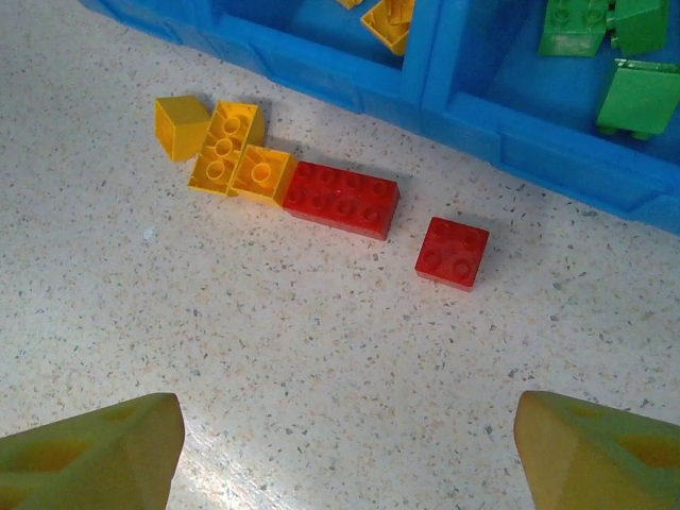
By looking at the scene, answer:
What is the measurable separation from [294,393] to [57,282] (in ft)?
0.673

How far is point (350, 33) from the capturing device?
28.8cm

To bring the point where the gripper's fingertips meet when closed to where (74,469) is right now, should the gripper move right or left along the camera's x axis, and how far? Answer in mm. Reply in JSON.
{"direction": "left", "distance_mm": 41}

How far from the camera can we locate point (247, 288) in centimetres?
26.7

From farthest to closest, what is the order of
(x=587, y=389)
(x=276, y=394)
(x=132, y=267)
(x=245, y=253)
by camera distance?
(x=132, y=267)
(x=245, y=253)
(x=276, y=394)
(x=587, y=389)

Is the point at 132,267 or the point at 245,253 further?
the point at 132,267

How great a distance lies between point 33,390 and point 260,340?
0.177 m

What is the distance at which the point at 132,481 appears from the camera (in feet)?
0.240

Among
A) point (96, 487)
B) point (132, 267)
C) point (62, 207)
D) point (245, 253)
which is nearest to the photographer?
point (96, 487)

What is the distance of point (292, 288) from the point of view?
0.851 feet

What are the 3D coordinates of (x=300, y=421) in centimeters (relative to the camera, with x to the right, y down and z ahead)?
(-2.4, 9.3, 23.9)

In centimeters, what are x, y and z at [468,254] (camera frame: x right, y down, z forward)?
(6.6, -0.3, 21.8)

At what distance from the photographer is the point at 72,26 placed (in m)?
0.370

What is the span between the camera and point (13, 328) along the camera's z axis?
1.011 ft

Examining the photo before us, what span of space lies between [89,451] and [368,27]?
0.268 m

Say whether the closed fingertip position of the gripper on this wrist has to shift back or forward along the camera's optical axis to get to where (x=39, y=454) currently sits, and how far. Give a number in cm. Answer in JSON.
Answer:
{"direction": "back", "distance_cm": 2.3}

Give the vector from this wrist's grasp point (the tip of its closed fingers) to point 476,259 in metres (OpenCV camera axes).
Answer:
(0.069, -0.034, 0.124)

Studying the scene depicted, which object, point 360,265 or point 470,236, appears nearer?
point 470,236

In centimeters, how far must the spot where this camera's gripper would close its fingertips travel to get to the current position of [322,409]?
15.4

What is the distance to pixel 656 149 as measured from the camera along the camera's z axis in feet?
0.724

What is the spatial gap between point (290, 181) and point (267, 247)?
0.045 metres

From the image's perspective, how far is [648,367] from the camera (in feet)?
0.664

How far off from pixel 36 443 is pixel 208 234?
223 mm

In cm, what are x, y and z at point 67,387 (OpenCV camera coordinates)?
(-18.9, 8.8, 28.4)

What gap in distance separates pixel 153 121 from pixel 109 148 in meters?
0.042

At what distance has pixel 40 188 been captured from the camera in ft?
1.097

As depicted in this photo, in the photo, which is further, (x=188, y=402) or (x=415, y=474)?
(x=188, y=402)
